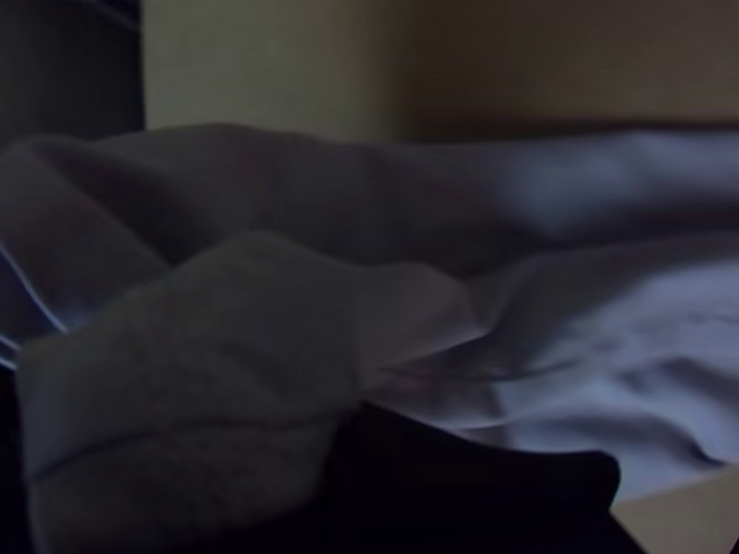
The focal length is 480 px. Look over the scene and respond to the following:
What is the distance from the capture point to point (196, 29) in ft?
0.688

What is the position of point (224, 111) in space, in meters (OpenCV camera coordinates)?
(-0.068, -0.080, 0.212)

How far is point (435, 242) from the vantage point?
0.534 feet

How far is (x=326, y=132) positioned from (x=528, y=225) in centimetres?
9.8

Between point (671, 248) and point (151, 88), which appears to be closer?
point (671, 248)

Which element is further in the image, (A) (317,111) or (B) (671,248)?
(A) (317,111)

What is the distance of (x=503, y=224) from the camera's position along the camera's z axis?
16.8 centimetres

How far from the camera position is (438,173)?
0.160 m

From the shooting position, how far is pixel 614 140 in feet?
0.586

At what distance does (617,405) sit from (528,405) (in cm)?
4.4

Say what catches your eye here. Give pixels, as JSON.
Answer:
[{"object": "t-shirt", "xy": [185, 365]}]

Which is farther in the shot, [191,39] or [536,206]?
[191,39]

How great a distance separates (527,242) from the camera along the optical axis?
0.170 m

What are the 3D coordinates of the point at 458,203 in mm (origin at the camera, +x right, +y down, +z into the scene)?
(32, -25, 163)

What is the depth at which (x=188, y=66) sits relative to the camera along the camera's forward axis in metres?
0.212

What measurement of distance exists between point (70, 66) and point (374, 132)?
0.367m

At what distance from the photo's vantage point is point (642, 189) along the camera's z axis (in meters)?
0.168
